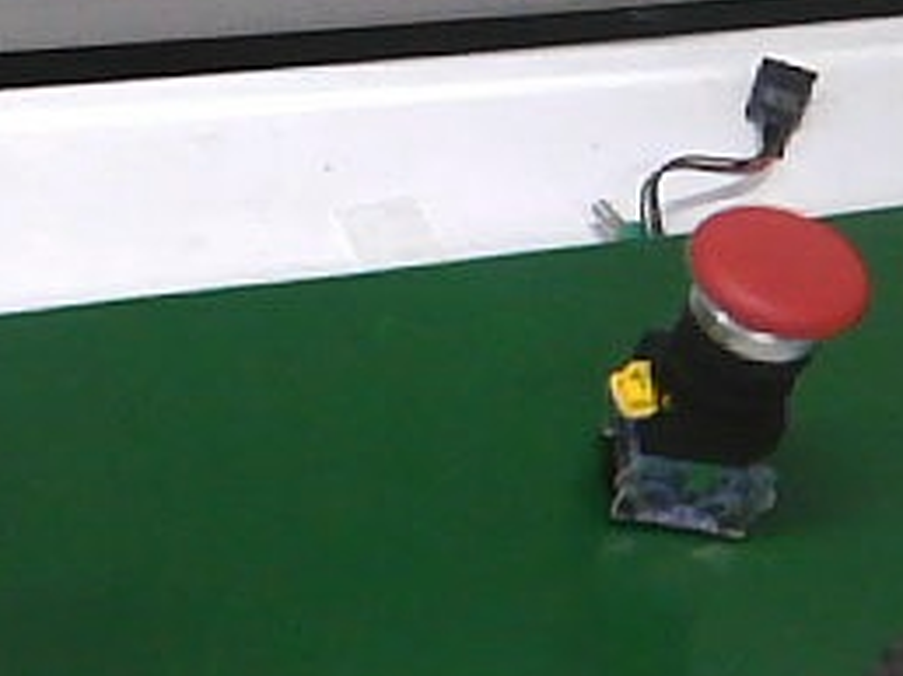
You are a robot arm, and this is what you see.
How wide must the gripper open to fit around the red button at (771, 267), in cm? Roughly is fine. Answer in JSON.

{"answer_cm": 4}

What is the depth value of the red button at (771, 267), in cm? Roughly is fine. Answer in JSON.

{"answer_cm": 35}

